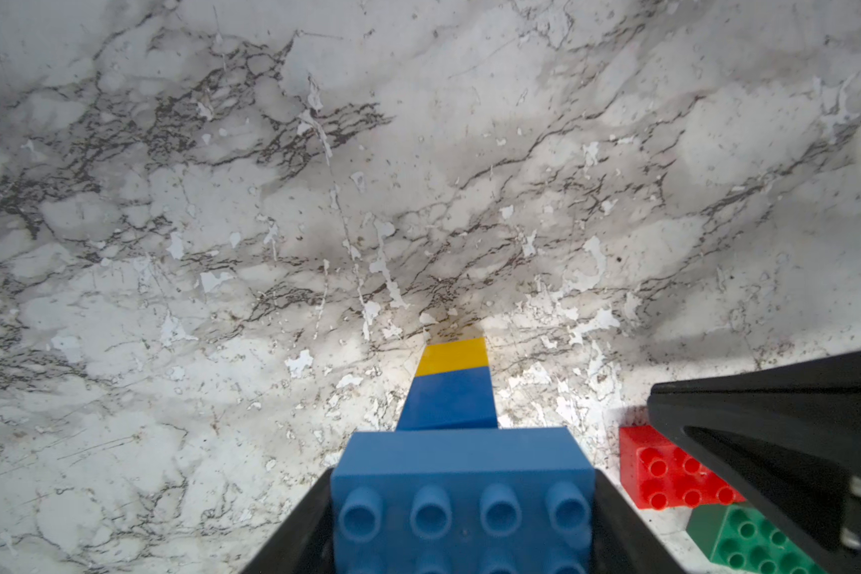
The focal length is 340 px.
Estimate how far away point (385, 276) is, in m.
0.174
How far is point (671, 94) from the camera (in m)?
0.159
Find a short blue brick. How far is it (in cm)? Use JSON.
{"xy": [463, 508], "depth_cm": 7.8}
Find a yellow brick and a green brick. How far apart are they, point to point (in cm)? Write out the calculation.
Yellow brick: at (463, 354), depth ≈ 15.6 cm
Green brick: at (740, 542), depth ≈ 16.2 cm
Offset in the image plane ≈ 15.9 cm
Depth offset = 16.2 - 15.6 = 0.6 cm
Total distance = sqrt(offset in the image plane^2 + depth offset^2) = sqrt(15.9^2 + 0.6^2) = 15.9 cm
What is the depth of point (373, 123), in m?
0.163
